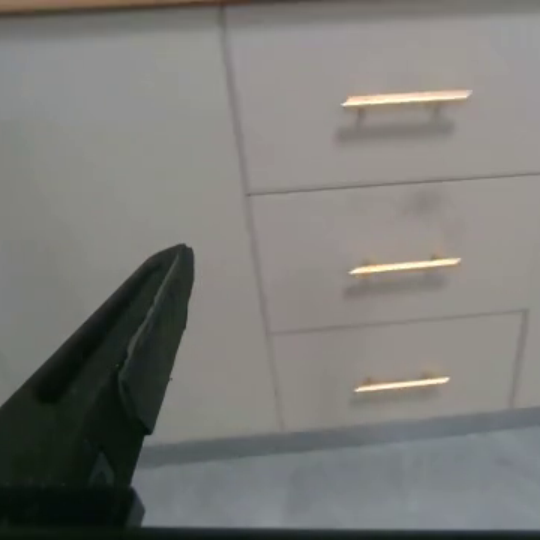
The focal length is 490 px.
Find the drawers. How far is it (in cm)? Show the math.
Position in the image: (401, 239)
Endpoints: (261, 264), (538, 241)
Size in the image = sqrt((538 - 261)**2 + (264 - 241)**2) = 278 px
Actual size ~ 40.9 cm
Depth = focal length * actual size / size in the image = 490 * 40.9 / 278 = 72.1 cm
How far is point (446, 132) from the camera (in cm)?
63.0
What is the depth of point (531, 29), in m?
0.574
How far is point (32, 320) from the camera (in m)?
0.723
